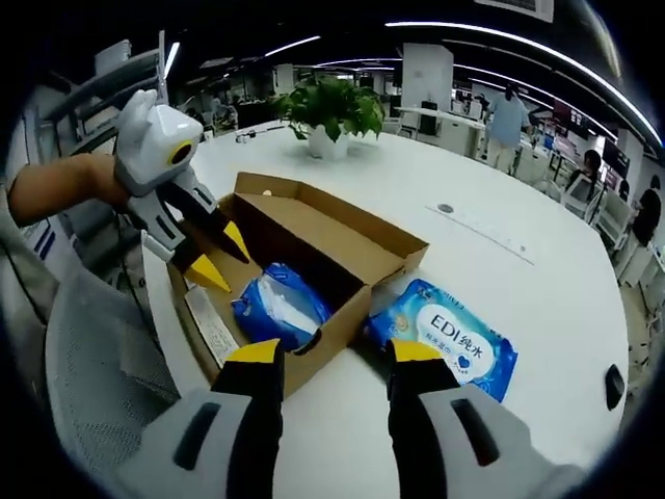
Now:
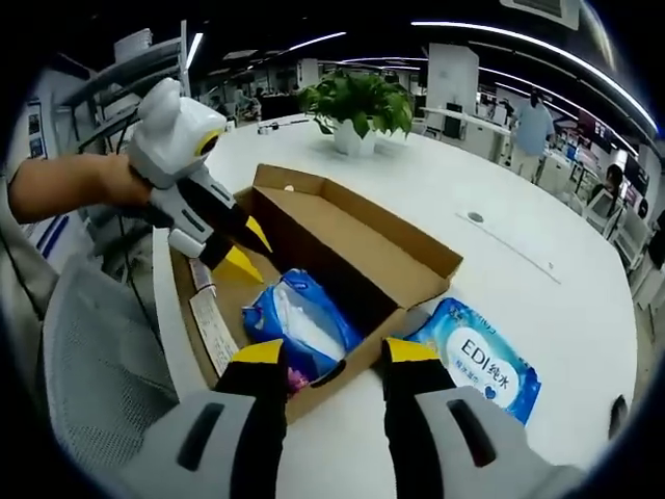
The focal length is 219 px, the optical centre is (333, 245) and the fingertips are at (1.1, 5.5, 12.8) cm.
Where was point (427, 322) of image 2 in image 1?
[397, 301]
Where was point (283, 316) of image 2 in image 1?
[267, 303]
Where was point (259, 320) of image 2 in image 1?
[246, 309]
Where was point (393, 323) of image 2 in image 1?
[361, 299]
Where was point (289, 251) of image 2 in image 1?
[270, 247]
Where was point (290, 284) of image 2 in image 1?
[272, 276]
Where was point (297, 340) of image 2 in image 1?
[281, 321]
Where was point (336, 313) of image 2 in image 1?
[312, 296]
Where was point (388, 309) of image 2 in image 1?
[355, 287]
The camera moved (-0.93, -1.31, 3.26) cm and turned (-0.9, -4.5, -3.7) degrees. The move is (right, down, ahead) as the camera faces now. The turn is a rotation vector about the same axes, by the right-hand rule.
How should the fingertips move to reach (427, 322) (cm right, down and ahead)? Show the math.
Same point in image 1: (397, 301)
Lens distortion: too large to triangulate
Depth by eye ≈ 19.3 cm
Right of the camera ≈ 9.3 cm
Down from the camera ≈ 7.7 cm
From the fingertips = (right, down, depth) - fingertips = (9.3, 7.7, 19.3) - (1.1, 5.5, 12.8) = (8.2, 2.2, 6.5) cm
Would the fingertips close on that exact spot? no
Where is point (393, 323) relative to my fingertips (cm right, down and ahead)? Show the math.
Same point in image 1: (361, 299)
Lens distortion: too large to triangulate
Depth by eye ≈ 15.6 cm
Right of the camera ≈ 4.5 cm
Down from the camera ≈ 6.0 cm
From the fingertips = (right, down, depth) - fingertips = (4.5, 6.0, 15.6) - (1.1, 5.5, 12.8) = (3.4, 0.5, 2.8) cm
Would the fingertips close on that exact spot? no
